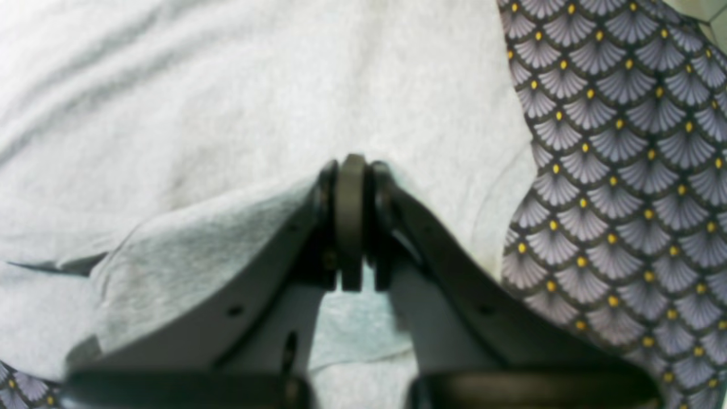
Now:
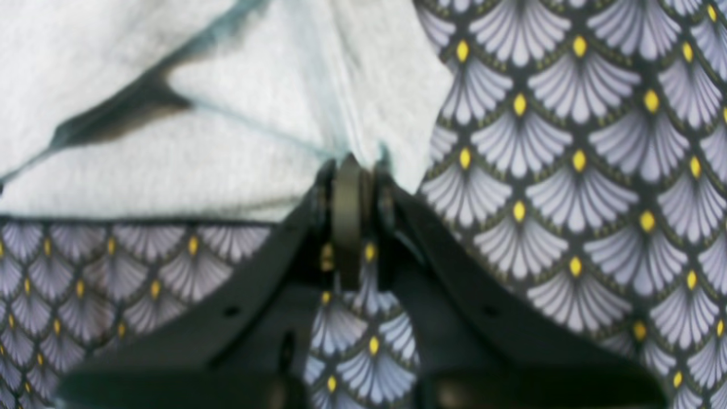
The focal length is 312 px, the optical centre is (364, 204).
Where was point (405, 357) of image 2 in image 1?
out of view
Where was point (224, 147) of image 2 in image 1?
out of view
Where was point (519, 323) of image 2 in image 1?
on the gripper
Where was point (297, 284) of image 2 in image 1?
on the gripper
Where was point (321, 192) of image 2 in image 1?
on the gripper
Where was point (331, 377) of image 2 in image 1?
out of view
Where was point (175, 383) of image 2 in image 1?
on the gripper
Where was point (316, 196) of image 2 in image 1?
on the gripper
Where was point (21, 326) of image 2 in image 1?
out of view
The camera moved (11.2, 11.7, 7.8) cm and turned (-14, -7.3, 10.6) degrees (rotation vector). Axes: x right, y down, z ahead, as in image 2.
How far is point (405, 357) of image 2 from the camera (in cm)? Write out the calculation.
Same point in image 1: out of view, so can't triangulate
Depth by eye ≈ 12.7 cm
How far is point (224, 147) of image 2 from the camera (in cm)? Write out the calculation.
Same point in image 1: out of view, so can't triangulate
Depth by eye ≈ 11.9 cm
